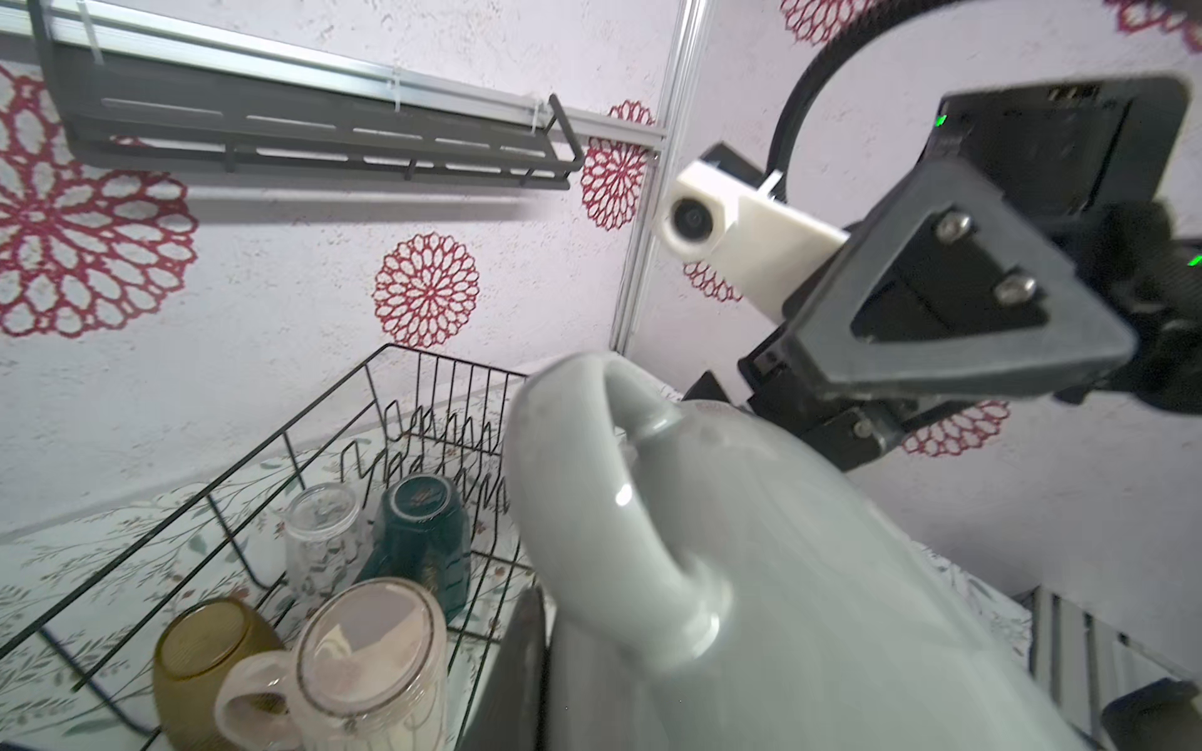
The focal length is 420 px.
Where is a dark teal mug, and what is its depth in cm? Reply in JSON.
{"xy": [419, 530], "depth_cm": 31.4}
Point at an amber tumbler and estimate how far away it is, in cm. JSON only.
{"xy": [219, 632], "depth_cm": 26.6}
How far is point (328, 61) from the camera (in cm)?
39.3
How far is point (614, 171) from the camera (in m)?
0.75
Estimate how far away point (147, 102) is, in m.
0.30
